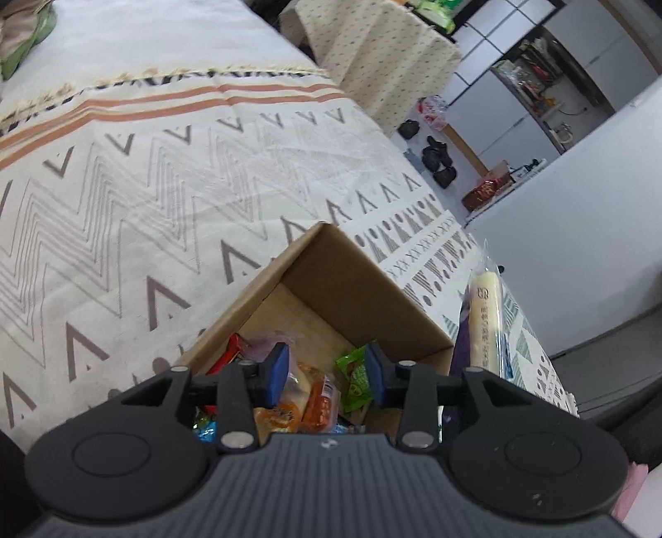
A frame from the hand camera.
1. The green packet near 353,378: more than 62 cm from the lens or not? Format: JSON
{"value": false}
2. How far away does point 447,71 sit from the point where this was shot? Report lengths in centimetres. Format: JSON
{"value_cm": 71.0}
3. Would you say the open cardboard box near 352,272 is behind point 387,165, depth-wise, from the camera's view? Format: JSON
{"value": false}
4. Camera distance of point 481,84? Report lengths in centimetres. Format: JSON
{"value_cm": 190.5}
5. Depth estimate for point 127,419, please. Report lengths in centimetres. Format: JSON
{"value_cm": 5.7}
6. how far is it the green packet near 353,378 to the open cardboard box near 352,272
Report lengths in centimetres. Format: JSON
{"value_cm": 9.0}
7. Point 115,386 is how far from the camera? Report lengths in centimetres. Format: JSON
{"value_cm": 17.3}
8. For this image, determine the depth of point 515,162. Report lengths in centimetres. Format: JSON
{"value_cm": 203.2}
